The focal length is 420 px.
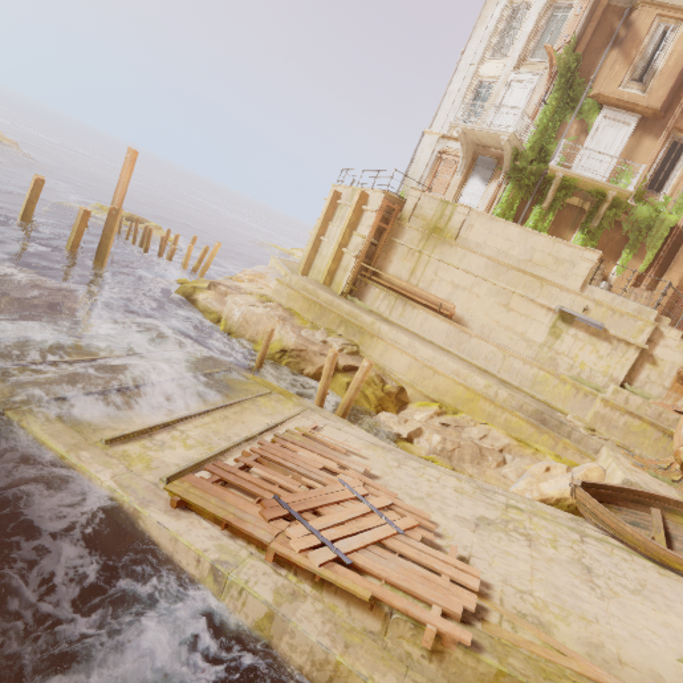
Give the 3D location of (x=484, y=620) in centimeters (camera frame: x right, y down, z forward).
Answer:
(217, 419, 630)

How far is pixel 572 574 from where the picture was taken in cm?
794

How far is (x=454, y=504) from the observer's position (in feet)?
31.5

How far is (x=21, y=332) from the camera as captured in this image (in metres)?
11.4

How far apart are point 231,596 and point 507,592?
453 centimetres

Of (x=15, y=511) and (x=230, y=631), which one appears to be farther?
(x=15, y=511)

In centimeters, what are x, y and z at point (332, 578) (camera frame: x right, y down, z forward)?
(-12, 342, 612)

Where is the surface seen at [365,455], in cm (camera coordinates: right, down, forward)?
(65, 298, 1105)

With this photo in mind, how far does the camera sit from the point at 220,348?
17057mm

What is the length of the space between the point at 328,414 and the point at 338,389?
9.59 ft

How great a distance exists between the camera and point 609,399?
1374 cm

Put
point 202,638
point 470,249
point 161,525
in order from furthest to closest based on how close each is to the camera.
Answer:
point 470,249, point 161,525, point 202,638

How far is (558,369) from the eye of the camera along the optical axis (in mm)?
15266

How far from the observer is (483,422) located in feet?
46.6

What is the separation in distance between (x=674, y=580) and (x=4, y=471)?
13020 millimetres

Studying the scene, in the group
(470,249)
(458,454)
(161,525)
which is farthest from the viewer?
(470,249)

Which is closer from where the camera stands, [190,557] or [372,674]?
[372,674]

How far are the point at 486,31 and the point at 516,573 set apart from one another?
25953 millimetres

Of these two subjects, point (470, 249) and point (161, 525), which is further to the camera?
point (470, 249)

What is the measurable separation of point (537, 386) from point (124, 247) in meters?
23.3

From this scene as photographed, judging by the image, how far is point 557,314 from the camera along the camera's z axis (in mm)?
15395

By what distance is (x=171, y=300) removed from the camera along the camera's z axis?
19.2 meters

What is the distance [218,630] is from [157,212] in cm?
5235
